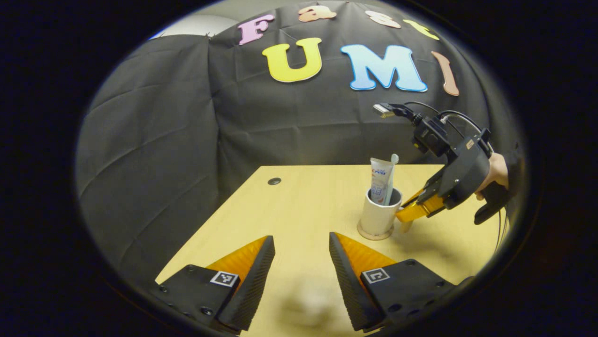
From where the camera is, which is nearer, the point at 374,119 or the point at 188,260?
the point at 188,260

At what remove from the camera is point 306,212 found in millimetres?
439

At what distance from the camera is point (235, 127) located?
88.9 cm

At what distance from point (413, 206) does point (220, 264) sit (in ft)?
0.996

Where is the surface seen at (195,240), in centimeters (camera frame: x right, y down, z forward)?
(-33.8, 26.2, 34.7)

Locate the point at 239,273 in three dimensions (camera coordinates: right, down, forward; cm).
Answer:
(-4.1, 8.0, 7.3)

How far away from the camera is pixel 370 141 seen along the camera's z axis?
0.670m

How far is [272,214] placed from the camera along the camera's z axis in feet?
1.488

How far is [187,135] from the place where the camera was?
2.400ft

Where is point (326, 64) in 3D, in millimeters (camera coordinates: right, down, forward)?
(139, -603, 588)

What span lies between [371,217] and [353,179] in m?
0.309

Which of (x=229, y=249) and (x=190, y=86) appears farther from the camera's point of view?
(x=190, y=86)

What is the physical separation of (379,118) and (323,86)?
0.329 m

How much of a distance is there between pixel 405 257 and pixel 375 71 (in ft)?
2.738

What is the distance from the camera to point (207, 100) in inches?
32.98

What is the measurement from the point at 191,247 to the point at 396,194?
59.9 cm

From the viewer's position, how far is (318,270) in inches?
9.73

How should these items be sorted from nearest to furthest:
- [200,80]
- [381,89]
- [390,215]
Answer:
[390,215] → [381,89] → [200,80]

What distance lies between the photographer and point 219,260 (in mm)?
84

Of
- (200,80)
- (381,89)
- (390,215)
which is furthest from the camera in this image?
(200,80)

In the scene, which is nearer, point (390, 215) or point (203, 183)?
point (390, 215)

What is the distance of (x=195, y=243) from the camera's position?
13.19 inches

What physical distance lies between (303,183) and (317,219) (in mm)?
227
